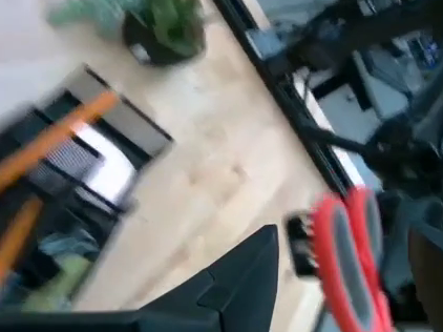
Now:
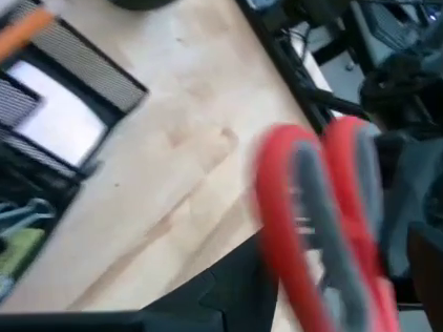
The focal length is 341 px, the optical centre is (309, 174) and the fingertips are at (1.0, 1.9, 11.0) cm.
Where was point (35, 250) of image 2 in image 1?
[81, 277]
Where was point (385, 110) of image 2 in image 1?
[384, 165]
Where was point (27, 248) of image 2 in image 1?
[75, 275]
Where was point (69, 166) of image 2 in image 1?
[110, 204]
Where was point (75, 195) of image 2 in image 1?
[113, 228]
